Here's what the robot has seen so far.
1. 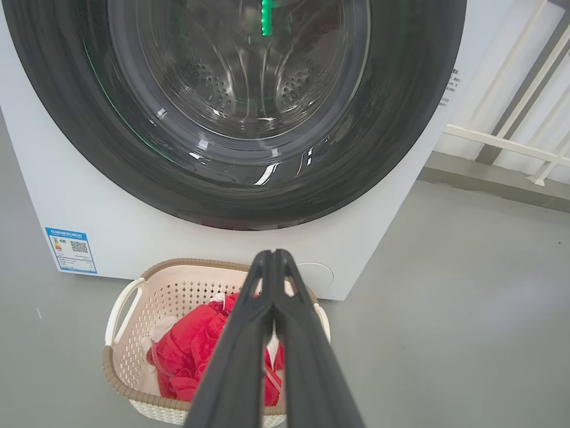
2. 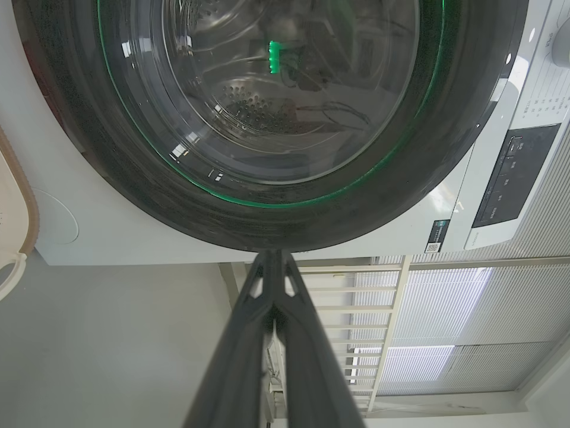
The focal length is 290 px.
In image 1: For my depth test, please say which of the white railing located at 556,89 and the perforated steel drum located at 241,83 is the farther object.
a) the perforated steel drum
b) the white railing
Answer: b)
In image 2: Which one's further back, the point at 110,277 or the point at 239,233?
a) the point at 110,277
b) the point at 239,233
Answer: a)
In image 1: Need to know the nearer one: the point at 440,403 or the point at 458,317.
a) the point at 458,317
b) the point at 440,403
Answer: b)
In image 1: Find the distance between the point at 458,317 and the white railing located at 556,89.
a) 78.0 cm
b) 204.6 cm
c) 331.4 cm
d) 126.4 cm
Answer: d)
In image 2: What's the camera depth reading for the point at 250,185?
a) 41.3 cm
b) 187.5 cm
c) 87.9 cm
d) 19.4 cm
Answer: a)
